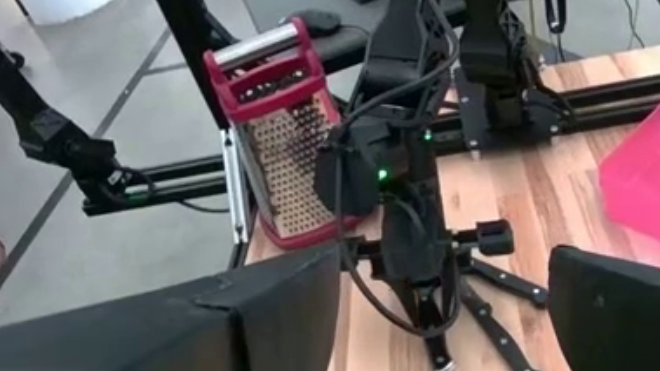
I want to know how far the spot at pixel column 368, row 68 is from the camera. (Unit: metres) A rough figure will do. Leave out the unit. -> 0.52
Report the depth value at the spot at pixel column 136, row 61. (Unit: metres) A rough figure will do. Leave out the unit. -> 3.67
Give the depth of the spot at pixel column 589, row 70 relative to the camera. (Unit: metres) A rough figure will do. Leave out the unit. -> 0.84
How far away from the viewer does the spot at pixel column 352, row 115 sit in metres? A rough figure will do. Leave out the unit. -> 0.50
farther from camera: the spot at pixel column 300, row 173 or the spot at pixel column 11, row 317? -> spot at pixel column 11, row 317
Depth estimate for the spot at pixel column 40, row 302, please. (Unit: metres) A rough figure will do. Leave out the unit. -> 2.14
